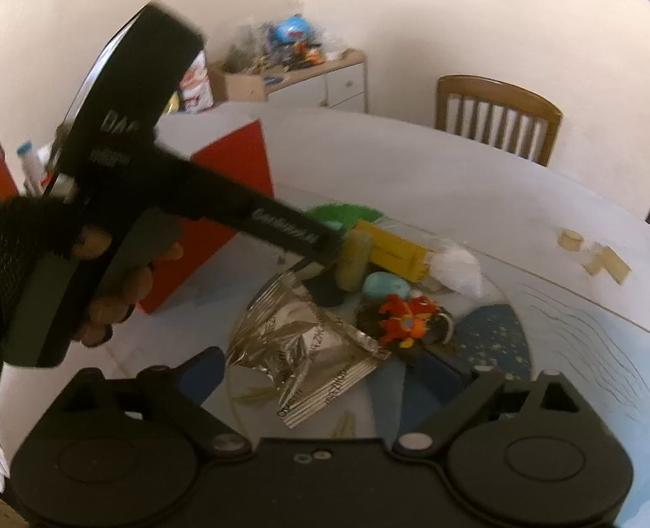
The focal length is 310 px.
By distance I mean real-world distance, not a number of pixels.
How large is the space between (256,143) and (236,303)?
0.542 feet

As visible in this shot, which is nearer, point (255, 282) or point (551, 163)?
point (255, 282)

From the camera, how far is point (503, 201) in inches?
14.14

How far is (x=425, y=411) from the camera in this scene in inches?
7.44

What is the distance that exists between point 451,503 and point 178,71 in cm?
15.3

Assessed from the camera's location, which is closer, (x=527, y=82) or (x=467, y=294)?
(x=467, y=294)

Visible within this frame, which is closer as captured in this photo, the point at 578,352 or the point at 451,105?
the point at 578,352

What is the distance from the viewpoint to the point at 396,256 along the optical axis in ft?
0.84

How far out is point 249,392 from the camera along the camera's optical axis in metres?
0.21

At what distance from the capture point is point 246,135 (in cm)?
29.4

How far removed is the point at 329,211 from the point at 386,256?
117 mm

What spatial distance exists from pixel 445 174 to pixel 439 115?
738 millimetres

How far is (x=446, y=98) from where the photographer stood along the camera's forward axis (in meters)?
0.93

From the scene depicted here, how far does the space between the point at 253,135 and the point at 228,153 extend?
0.04m

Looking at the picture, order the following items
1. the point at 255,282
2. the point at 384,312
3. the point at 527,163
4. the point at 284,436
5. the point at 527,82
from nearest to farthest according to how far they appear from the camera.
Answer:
the point at 284,436, the point at 384,312, the point at 255,282, the point at 527,163, the point at 527,82

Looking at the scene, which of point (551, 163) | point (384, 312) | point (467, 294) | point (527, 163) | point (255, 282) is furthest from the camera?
point (551, 163)

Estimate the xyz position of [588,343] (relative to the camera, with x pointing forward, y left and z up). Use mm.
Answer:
(206, -239, -69)

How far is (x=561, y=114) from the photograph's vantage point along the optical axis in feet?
2.34

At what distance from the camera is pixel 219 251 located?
1.050ft

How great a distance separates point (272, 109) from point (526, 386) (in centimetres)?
73.4

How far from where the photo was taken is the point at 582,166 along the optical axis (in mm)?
835

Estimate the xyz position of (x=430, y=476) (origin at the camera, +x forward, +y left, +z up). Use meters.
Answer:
(0.045, -0.019, -0.038)

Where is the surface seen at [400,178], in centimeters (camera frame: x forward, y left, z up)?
(40.3, -10.0, 11.5)
